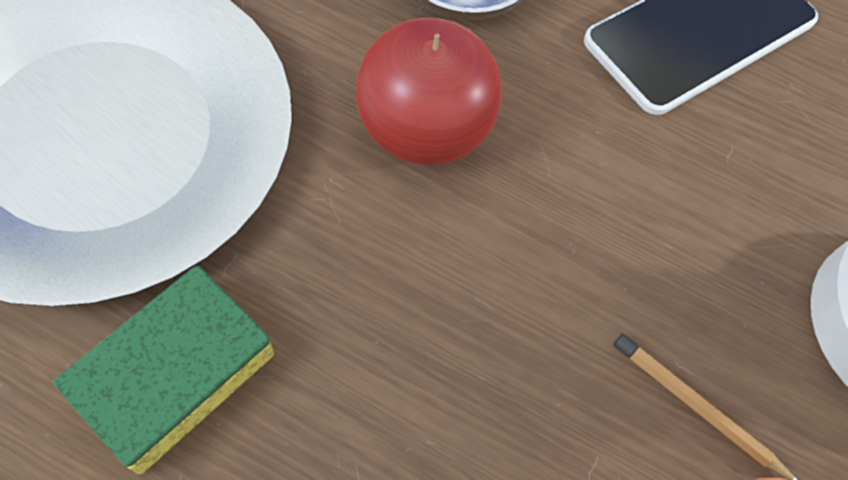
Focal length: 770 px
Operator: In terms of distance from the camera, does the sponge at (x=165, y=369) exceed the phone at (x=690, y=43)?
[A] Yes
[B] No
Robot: [B]
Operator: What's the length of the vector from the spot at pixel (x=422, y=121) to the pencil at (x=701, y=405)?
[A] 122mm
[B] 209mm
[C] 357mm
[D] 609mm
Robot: [B]
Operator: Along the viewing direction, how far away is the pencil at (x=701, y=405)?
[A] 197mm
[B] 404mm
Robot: [B]
